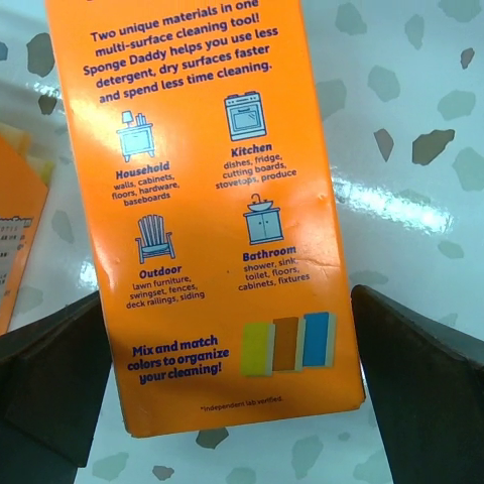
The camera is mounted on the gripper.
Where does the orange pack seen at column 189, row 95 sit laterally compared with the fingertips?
Left by 1.2 cm.
